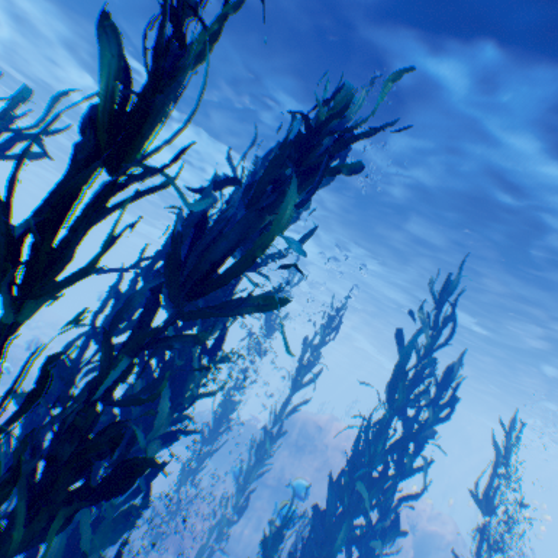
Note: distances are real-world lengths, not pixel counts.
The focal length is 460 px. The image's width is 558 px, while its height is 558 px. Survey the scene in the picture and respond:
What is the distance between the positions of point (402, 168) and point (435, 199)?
1467 millimetres

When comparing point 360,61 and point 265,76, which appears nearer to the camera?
point 360,61

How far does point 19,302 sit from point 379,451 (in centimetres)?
602

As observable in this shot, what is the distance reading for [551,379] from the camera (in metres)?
23.6

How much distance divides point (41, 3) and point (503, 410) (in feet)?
142

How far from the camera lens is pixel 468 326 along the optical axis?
22818 millimetres

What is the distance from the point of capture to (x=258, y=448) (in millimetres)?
9724

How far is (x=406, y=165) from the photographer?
12427mm

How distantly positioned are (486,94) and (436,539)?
1829 centimetres

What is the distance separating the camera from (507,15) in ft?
22.5

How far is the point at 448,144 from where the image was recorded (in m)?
10.6

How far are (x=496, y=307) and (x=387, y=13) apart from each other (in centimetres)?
1392

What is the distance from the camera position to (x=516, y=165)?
32.4 feet

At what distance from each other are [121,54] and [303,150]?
1386mm

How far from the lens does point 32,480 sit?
3000 millimetres

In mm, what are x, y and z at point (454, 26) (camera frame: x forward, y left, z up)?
(7619, -3071, 4401)

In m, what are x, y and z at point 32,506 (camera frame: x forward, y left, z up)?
(3.06, 1.43, -1.35)

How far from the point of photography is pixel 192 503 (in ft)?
46.9

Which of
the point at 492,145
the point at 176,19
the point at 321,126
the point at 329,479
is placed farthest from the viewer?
the point at 492,145

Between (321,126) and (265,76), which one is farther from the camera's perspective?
(265,76)

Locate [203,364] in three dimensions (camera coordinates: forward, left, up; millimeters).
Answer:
(4934, 724, -868)

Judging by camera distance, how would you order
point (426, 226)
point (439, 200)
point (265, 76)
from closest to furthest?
point (265, 76), point (439, 200), point (426, 226)

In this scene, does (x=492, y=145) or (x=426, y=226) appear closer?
(x=492, y=145)
